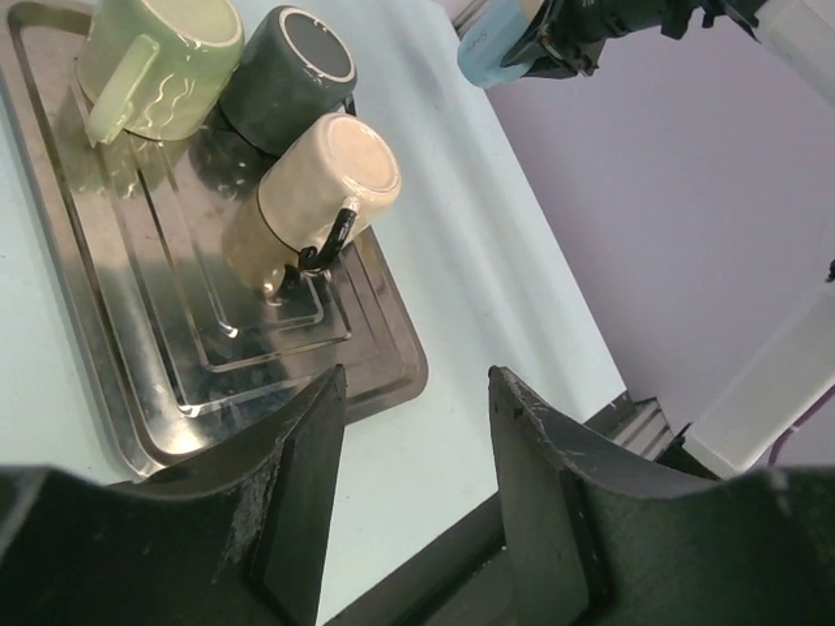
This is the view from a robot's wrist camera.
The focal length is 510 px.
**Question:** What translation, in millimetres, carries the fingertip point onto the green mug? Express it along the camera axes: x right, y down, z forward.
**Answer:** [-161, -177, 162]

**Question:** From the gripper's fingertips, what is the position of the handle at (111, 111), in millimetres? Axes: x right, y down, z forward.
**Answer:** [-188, -144, 160]

